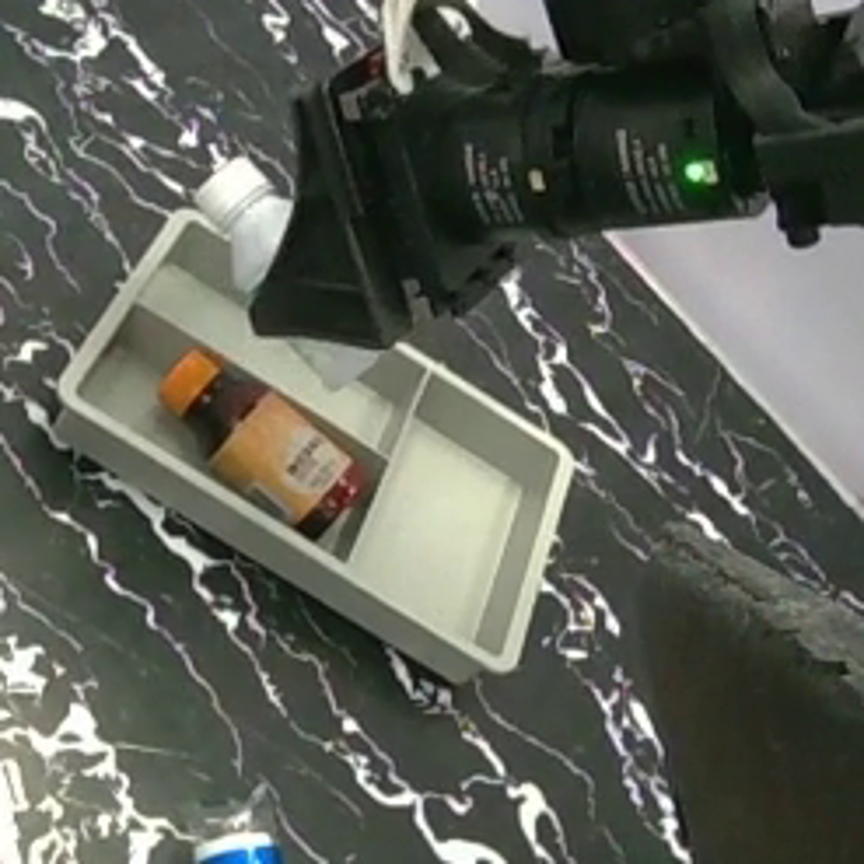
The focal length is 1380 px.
**Which side of the photo, top or bottom, should a crop start from so that the white bottle at pixel (239, 201) disappears before the brown bottle at pixel (271, 452)?**
Top.

**If the image were mirrored left to right before planning, on which side, right or left, would the white bottle at pixel (239, 201) appear?**
Right.

